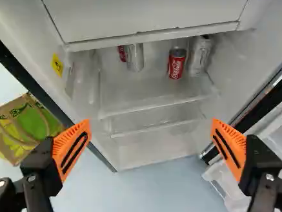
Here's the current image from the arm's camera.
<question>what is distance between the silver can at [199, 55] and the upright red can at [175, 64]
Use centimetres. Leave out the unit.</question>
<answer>7.7</answer>
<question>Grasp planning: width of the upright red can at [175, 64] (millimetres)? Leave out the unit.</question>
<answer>54</answer>
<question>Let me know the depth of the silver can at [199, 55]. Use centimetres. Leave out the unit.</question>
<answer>47.5</answer>
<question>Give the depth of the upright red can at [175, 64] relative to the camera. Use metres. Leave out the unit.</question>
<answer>0.496</answer>
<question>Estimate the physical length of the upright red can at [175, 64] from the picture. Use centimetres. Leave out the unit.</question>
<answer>10.7</answer>
